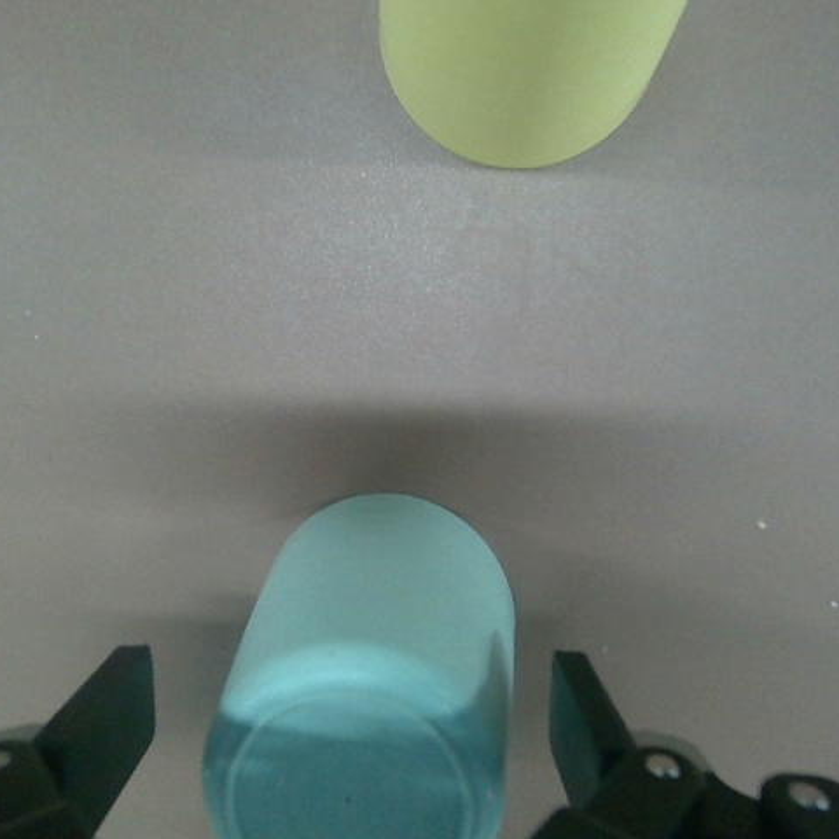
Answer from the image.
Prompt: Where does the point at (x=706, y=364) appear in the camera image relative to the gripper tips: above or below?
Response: above

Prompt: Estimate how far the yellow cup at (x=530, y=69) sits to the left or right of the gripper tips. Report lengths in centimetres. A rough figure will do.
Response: right by 4 cm

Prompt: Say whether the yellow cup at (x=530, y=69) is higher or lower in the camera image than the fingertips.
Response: higher

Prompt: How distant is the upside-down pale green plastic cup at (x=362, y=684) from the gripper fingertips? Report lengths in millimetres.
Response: 50 mm

